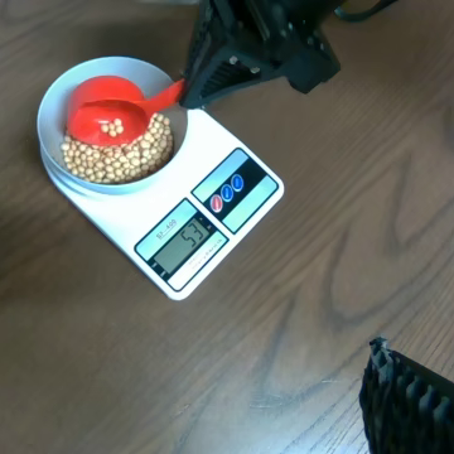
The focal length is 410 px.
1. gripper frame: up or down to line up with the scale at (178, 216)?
In gripper coordinates, the vertical direction toward the scale at (178, 216) is down.
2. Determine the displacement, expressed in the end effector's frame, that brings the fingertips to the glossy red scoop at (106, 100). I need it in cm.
It's 4.8 cm to the left, 2.3 cm up and 24.0 cm forward in the gripper's frame.
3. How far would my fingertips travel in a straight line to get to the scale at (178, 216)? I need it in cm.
About 27.4 cm from the scale at (178, 216).
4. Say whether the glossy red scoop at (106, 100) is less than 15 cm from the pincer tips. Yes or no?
no
